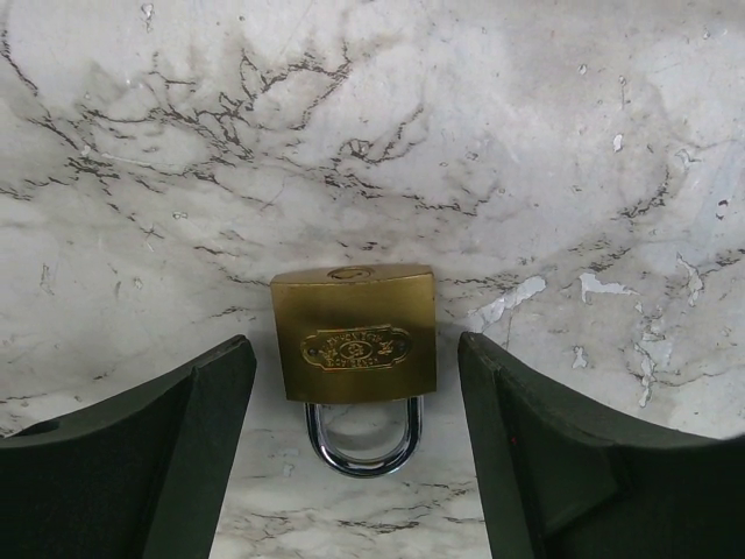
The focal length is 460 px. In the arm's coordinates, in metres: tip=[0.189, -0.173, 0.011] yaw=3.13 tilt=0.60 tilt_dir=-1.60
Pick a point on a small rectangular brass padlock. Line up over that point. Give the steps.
Small rectangular brass padlock: at (355, 325)
Where the gripper would land: (354, 342)
Offset right in the picture ≈ 0.001 m
Offset up in the picture ≈ 0.011 m
Picture right, in the arm's axes = (cos(yaw), sin(yaw)) = (cos(3.13), sin(3.13)) = (-1.000, 0.012)
Picture up, in the arm's axes = (-sin(yaw), cos(yaw)) = (-0.012, -1.000)
Move = offset right × picture right + offset up × picture up = 0.001 × (-1.000, 0.012) + 0.011 × (-0.012, -1.000) = (-0.001, -0.011) m
Goal = tip + move = (0.189, -0.173) + (-0.001, -0.011) = (0.188, -0.184) m
Distance to move = √((-0.001)² + (-0.011)²) = 0.011 m
Lined up before the move (within 0.02 m)? 0.011 < 0.02, so yes
